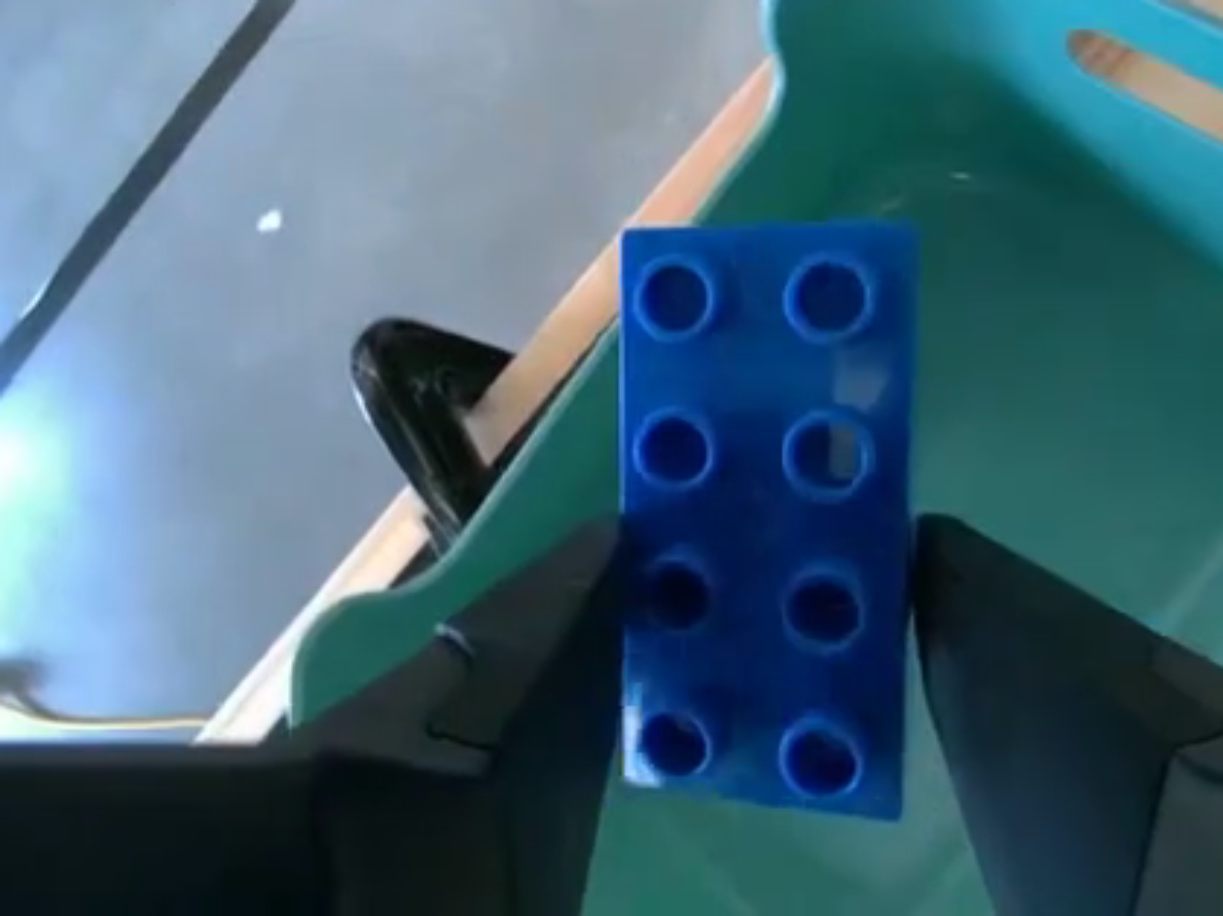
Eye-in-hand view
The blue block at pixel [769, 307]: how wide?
~3.0 centimetres
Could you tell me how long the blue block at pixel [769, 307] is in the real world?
~6.1 centimetres
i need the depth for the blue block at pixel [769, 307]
~9.9 centimetres
